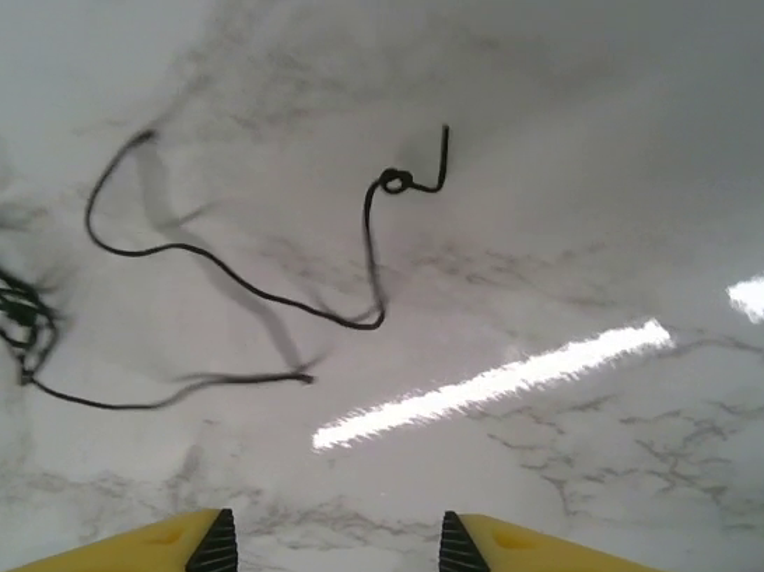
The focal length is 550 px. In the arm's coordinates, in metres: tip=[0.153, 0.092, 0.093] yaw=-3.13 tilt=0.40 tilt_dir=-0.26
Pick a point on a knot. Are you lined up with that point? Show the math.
Knot: at (389, 175)
Going straight down, the gripper lands at: (447, 352)
Error right in the image ≈ -0.018 m
Error up in the image ≈ 0.052 m
Image right, in the arm's axes = (cos(yaw), sin(yaw)) = (cos(-3.13), sin(-3.13)) = (-1.000, -0.012)
Image up, in the arm's axes = (-sin(yaw), cos(yaw)) = (0.012, -1.000)
Move = error right * image right + error up * image up = -0.018 * (-1.000, -0.012) + 0.052 * (0.012, -1.000) = (0.019, -0.052) m
Target = tip + move = (0.153, 0.092) + (0.019, -0.052) = (0.172, 0.040) m
Length of the move = sqrt(0.019^2 + (-0.052)^2) = 0.055 m
Lined up (within 0.02 m)? 0.055 >= 0.02, so no
